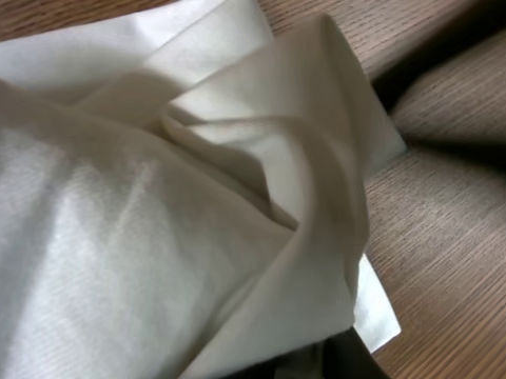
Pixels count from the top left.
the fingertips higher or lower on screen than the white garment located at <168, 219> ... lower
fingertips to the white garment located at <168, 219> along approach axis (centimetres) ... 0.9
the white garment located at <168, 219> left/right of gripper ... left
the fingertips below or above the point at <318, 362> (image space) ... above
